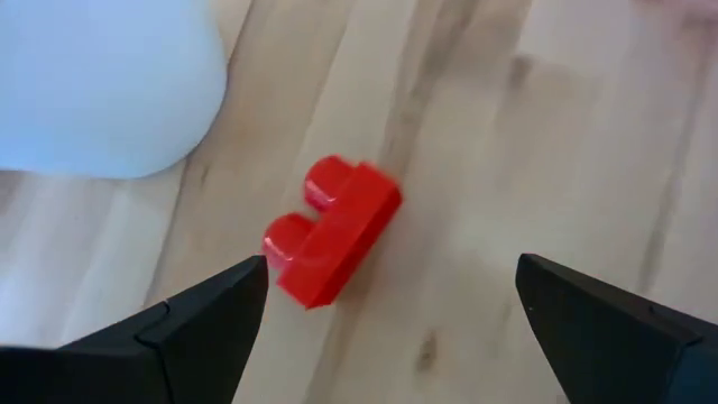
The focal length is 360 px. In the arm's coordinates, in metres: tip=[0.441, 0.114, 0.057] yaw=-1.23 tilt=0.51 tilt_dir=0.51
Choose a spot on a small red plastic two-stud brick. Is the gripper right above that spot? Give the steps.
Small red plastic two-stud brick: at (332, 229)
Spot straight below the gripper: (397, 266)
Offset right in the picture ≈ -0.026 m
Offset up in the picture ≈ 0.014 m
Picture right, in the arm's axes = (cos(yaw), sin(yaw)) = (cos(-1.23), sin(-1.23)) = (0.334, -0.942)
Picture up, in the arm's axes = (-sin(yaw), cos(yaw)) = (0.942, 0.334)
Move = offset right × picture right + offset up × picture up = -0.026 × (0.334, -0.942) + 0.014 × (0.942, 0.334) = (0.005, 0.029) m
Target = tip + move = (0.441, 0.114) + (0.005, 0.029) = (0.446, 0.143) m
Length of the move = √(0.005² + 0.029²) = 0.029 m
Lined up (within 0.02 m)? 0.029 ≥ 0.02, so no
